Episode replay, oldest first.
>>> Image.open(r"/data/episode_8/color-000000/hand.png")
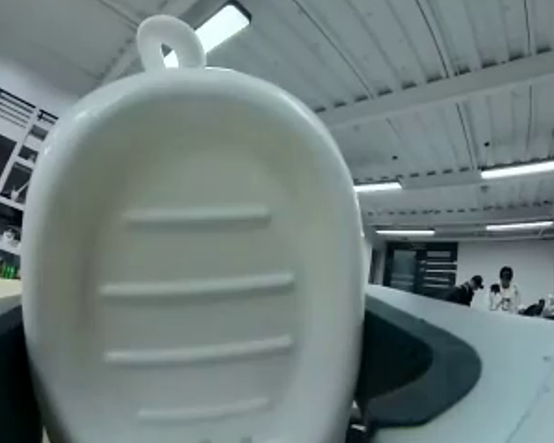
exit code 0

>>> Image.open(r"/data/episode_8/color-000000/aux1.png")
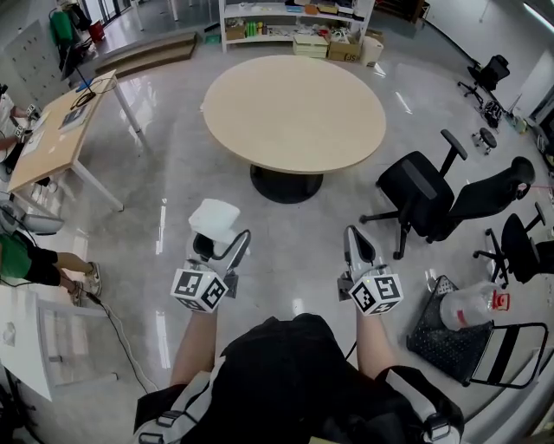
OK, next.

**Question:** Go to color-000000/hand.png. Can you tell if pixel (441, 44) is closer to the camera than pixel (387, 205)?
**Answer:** Yes.

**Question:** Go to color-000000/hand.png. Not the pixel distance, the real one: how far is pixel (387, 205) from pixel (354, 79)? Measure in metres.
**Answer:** About 3.80 m.

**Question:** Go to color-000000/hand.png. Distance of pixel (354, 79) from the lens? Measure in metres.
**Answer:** About 2.36 m.

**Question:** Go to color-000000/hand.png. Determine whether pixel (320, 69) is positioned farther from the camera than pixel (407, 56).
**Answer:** Yes.

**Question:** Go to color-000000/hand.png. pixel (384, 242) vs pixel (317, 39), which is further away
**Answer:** Pixel (384, 242).

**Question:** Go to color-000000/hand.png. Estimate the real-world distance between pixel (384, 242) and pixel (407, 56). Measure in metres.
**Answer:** About 6.00 m.

